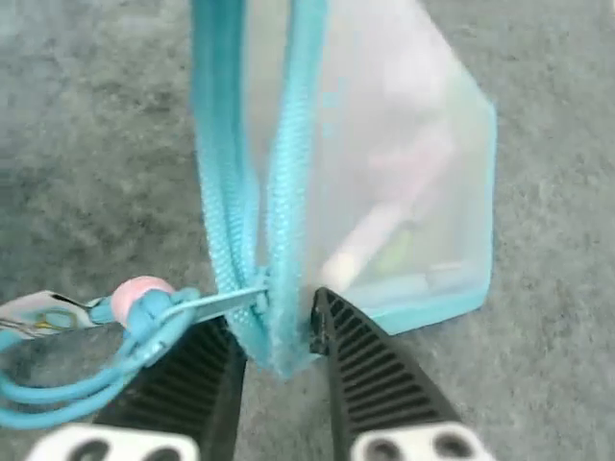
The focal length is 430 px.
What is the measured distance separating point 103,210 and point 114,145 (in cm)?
3.1

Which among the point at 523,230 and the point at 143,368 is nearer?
the point at 143,368

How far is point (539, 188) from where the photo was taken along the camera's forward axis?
27.9cm

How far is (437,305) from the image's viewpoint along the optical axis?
231 mm

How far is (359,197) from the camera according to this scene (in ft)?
0.69

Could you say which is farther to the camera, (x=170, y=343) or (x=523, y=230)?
(x=523, y=230)

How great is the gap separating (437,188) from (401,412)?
0.17 metres

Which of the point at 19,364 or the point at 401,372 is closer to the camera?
the point at 401,372

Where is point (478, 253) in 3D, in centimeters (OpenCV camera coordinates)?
(9.5, 1.3, 25.6)

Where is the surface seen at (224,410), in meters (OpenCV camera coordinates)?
(-0.019, 0.036, 0.087)

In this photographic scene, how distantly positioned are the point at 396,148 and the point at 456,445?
0.17 m

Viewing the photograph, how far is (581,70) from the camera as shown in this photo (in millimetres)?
310

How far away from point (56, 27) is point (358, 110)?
145 millimetres

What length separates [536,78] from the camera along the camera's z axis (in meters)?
0.29

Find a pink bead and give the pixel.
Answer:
(139,293)

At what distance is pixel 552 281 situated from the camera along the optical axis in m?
0.28

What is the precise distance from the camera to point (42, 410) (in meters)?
0.17

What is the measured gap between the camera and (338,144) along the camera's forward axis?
0.690 ft
